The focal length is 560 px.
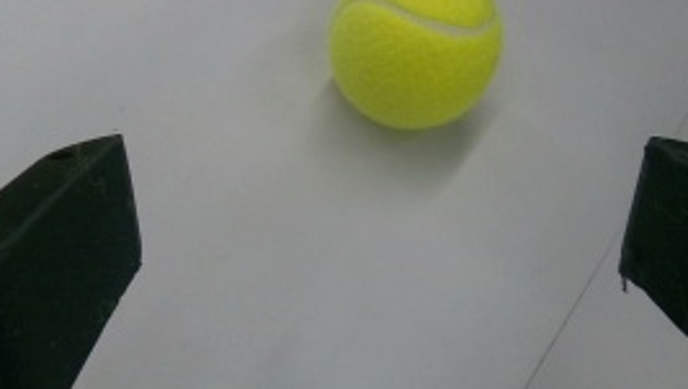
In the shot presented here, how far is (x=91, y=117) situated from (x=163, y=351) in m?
0.102

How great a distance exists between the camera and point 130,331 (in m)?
0.187

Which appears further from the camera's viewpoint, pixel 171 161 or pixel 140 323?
pixel 171 161

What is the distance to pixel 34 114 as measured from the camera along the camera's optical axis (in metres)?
0.223

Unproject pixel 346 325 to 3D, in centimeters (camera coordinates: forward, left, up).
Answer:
(19.8, -0.1, -4.7)

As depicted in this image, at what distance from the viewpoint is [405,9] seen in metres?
0.191

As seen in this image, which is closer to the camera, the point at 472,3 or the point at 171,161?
the point at 472,3

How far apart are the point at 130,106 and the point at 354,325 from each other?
12.7 cm

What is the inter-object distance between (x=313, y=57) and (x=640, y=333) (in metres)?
0.177

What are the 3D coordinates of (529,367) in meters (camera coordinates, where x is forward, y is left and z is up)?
(0.201, -0.067, -0.063)

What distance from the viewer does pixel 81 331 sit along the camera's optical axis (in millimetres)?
79

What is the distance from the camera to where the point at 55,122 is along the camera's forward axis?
223mm

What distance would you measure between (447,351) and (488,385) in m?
0.018

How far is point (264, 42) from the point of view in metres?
0.256

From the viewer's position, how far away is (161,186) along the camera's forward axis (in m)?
0.215

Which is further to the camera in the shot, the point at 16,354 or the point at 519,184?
the point at 519,184

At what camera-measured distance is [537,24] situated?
28.4 centimetres

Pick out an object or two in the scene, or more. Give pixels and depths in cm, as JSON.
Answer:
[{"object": "ball", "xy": [413, 37], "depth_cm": 19.1}]
